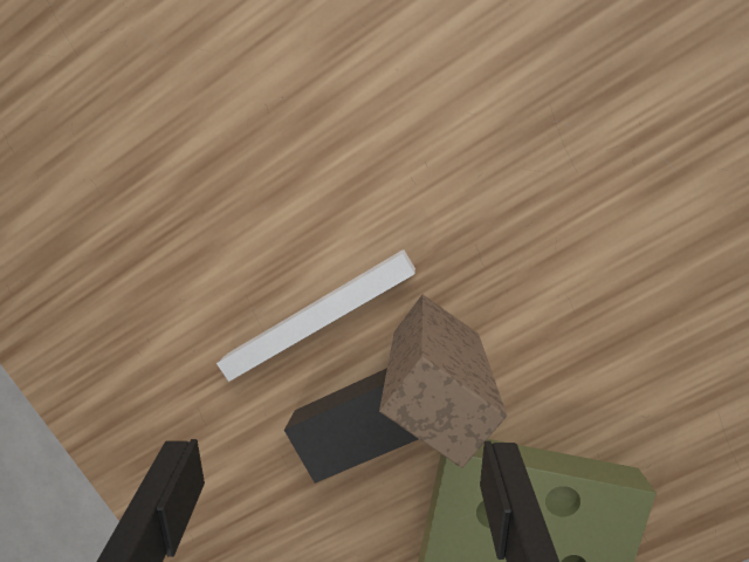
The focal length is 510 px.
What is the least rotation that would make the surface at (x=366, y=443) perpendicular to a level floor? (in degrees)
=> 90°.
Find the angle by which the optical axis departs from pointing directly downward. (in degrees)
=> 13°.
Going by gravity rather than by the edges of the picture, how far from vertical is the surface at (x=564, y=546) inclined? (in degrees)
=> 90°.
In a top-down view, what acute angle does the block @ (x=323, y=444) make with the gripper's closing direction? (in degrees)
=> 28°.
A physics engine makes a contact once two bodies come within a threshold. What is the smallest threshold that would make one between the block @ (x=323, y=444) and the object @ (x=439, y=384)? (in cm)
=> 1.0 cm.
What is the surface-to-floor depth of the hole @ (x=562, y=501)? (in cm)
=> 0.6 cm.
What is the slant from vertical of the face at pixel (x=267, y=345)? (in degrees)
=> 90°.
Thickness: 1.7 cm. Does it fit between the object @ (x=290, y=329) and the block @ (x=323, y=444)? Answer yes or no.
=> Yes.
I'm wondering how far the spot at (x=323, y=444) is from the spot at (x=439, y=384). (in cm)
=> 11.1 cm.
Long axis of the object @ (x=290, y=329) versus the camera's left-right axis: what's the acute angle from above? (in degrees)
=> 32°.
